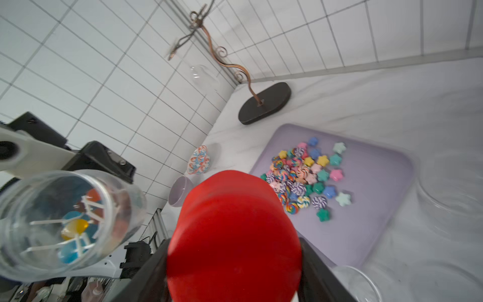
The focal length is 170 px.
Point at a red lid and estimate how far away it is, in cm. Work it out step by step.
Location: (235, 252)
Edges: (172, 236), (297, 236)
Size in pixels = 297 - 172 = 125 px
True size ≈ 5.4 cm
Depth = focal length · true size / size in pixels = 170 · 5.4 / 125 = 7.3 cm
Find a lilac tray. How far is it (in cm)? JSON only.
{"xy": [378, 169], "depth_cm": 30.5}
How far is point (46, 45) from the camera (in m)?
0.52
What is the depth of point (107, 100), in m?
0.63
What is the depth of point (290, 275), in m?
0.07
